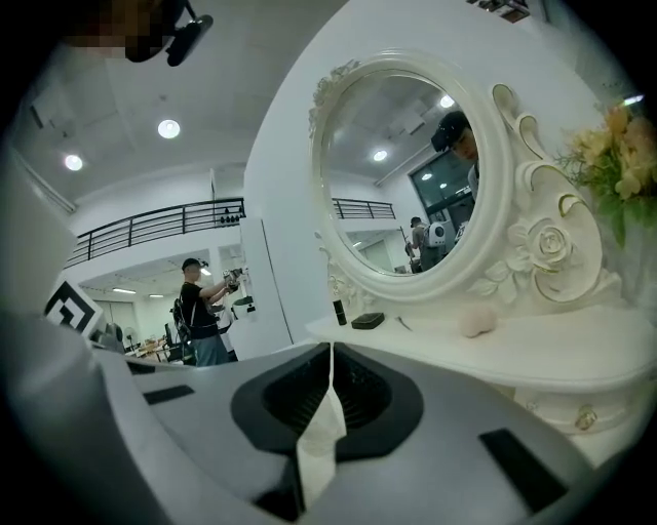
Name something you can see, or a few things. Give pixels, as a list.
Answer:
- pale pink sponge [476,324]

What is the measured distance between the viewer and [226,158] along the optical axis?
3509 mm

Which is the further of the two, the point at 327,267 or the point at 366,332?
the point at 327,267

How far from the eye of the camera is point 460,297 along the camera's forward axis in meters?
0.21

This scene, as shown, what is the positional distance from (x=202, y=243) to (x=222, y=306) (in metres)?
1.58

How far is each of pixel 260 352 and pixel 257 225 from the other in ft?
4.47

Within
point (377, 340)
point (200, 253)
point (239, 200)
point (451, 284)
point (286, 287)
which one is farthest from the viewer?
point (239, 200)

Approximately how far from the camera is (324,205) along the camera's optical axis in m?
0.52

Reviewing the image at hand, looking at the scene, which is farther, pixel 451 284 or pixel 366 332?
pixel 366 332

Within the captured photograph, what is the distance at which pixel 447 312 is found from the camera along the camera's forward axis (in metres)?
0.23

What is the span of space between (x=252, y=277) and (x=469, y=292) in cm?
167.1

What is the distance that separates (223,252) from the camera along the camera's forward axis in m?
3.19

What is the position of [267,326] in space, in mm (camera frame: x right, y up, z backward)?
(-650, -633, -1473)

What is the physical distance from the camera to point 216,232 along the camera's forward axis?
3.03 meters

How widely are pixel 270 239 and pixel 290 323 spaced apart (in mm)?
852

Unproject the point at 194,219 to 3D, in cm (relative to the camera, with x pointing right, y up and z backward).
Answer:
(-328.8, 109.1, -297.1)

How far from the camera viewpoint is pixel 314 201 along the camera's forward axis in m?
0.53

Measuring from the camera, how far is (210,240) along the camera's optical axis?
9.696ft
